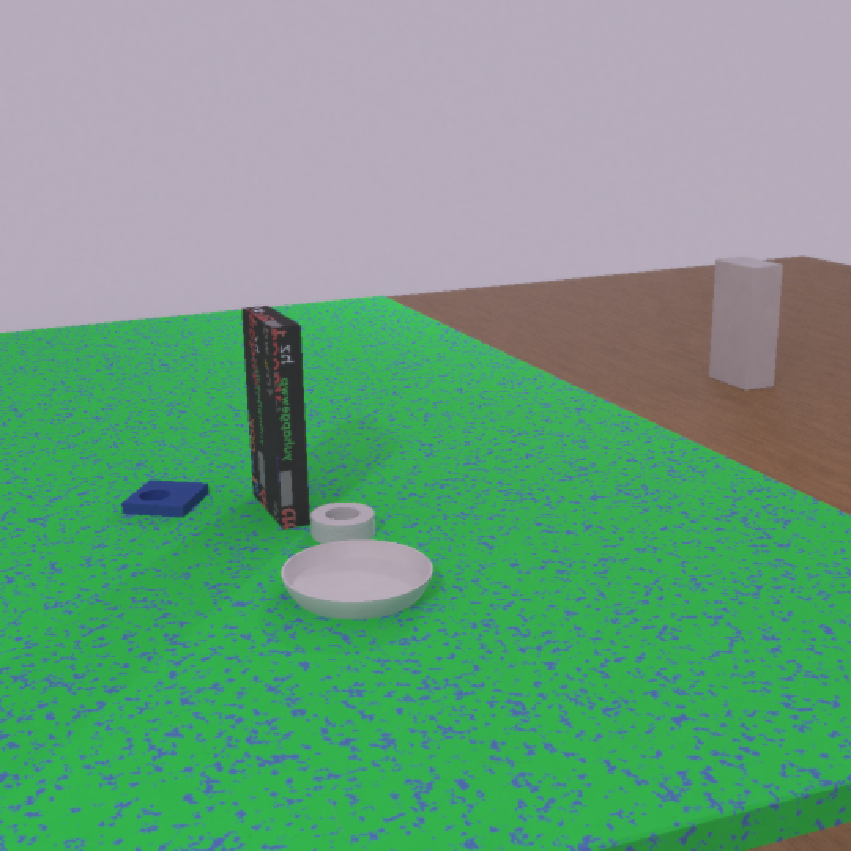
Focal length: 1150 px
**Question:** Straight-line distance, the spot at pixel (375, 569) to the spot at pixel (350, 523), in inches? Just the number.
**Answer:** 3

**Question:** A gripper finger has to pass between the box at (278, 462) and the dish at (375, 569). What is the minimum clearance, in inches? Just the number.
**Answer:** 4

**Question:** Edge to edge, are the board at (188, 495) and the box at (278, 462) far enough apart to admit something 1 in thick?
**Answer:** yes

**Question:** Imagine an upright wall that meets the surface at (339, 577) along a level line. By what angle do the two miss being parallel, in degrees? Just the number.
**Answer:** 90

